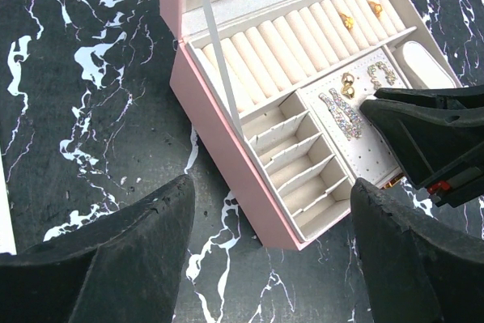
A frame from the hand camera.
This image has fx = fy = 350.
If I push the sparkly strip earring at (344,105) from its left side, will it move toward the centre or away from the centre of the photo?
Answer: Away from the centre.
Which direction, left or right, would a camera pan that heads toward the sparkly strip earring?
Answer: Right.
